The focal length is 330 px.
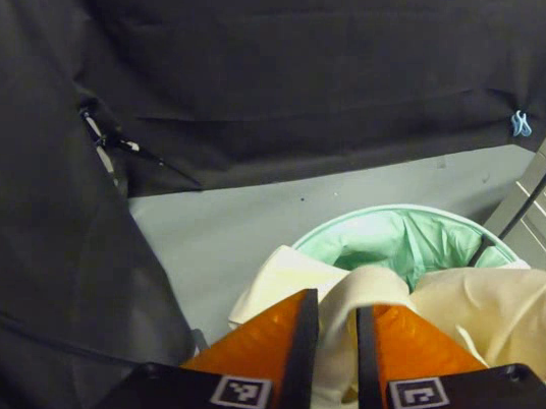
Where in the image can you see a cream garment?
(504, 314)

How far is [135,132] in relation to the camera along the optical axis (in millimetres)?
845

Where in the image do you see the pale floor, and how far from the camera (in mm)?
(219,228), 955 mm

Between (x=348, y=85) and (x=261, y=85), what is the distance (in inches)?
8.76

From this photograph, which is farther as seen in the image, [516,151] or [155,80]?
[516,151]

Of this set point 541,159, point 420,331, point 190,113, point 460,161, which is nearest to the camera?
point 420,331

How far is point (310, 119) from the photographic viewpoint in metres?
0.84

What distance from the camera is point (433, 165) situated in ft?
3.37

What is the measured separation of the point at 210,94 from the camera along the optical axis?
74.8 centimetres

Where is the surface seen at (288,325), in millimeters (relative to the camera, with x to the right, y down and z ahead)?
(4, 56, 124)

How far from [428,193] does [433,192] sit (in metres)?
0.02

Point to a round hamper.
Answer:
[402,237]

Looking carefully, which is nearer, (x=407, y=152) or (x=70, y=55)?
(x=70, y=55)

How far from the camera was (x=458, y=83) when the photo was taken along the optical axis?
719mm

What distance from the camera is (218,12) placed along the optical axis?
566 millimetres

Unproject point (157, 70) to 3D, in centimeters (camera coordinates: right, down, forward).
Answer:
(-29.3, -34.2, 68.7)

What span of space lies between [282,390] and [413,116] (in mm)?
920

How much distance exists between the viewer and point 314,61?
2.243 ft

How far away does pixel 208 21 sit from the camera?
58.4cm

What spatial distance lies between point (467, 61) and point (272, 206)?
728 mm
